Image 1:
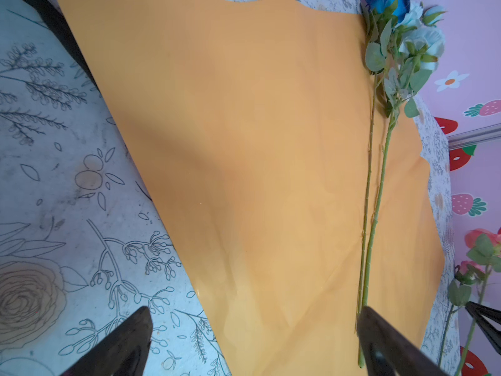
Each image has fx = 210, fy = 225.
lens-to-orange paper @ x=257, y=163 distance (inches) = 7.7
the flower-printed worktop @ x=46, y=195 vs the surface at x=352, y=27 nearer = flower-printed worktop @ x=46, y=195
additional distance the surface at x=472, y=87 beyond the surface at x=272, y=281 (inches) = 13.2
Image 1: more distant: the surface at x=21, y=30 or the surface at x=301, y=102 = surface at x=301, y=102
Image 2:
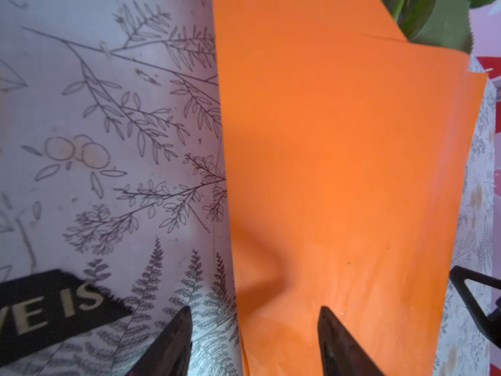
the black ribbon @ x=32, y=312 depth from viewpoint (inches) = 2.9
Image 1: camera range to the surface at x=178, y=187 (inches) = 6.0
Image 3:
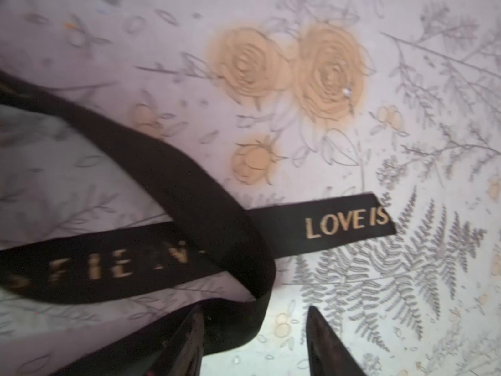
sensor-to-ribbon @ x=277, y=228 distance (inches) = 4.0
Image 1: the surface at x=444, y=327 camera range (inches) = 18.3
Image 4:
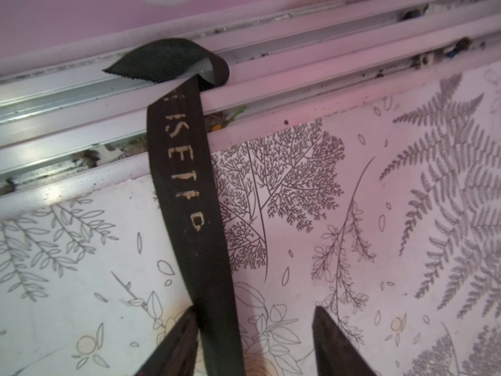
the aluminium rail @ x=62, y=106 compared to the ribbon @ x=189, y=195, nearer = ribbon
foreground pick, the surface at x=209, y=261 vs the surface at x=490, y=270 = surface at x=209, y=261
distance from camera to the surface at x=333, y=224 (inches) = 4.3
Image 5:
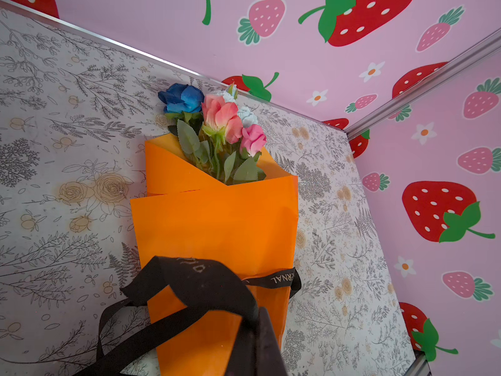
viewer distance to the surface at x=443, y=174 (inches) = 23.6
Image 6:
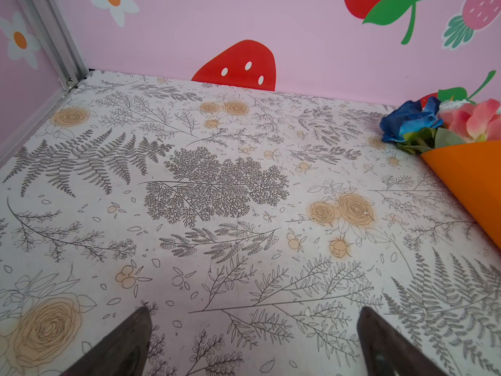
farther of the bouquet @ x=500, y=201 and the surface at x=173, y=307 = bouquet @ x=500, y=201
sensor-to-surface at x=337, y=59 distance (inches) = 15.0
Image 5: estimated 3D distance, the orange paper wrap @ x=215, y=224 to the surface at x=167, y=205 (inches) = 3.0
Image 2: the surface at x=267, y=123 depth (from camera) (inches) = 4.3
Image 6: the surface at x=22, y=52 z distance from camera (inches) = 12.3
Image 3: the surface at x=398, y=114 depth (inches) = 4.7
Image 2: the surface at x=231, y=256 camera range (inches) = 4.5
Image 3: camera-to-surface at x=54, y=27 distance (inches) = 3.0
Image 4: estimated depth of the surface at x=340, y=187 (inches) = 4.2
